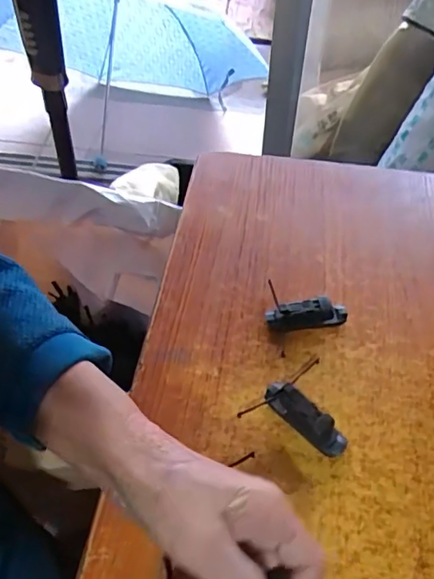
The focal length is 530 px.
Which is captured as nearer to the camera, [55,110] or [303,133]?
[55,110]

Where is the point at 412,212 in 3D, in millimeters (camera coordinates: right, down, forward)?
(213, -84, 577)

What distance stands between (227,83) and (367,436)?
146.8 cm

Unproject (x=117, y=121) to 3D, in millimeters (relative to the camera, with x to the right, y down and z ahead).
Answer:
(-348, -588, 1892)

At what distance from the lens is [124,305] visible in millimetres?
734

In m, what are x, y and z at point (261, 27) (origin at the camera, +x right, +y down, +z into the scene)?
(0.183, -1.065, 2.189)

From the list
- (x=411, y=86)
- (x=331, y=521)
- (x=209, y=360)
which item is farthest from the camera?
(x=411, y=86)

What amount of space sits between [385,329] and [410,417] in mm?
87

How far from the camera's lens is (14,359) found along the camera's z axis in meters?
0.318

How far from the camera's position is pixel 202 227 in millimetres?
578

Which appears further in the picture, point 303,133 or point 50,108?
point 303,133

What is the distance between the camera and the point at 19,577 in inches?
18.19

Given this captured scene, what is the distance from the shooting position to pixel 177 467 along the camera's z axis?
0.894 ft

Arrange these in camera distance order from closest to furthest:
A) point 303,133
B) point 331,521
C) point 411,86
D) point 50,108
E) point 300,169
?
point 331,521 → point 300,169 → point 50,108 → point 411,86 → point 303,133

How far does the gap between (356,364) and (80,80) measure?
1.702m

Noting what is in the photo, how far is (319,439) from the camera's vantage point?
1.319 ft

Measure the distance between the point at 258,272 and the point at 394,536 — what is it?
265 mm

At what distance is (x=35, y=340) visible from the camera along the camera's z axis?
32.1 centimetres

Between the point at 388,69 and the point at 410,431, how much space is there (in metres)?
1.093

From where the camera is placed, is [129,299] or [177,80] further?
[177,80]

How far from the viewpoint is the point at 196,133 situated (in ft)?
6.001

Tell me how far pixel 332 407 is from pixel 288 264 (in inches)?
6.35

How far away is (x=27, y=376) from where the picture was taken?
316mm
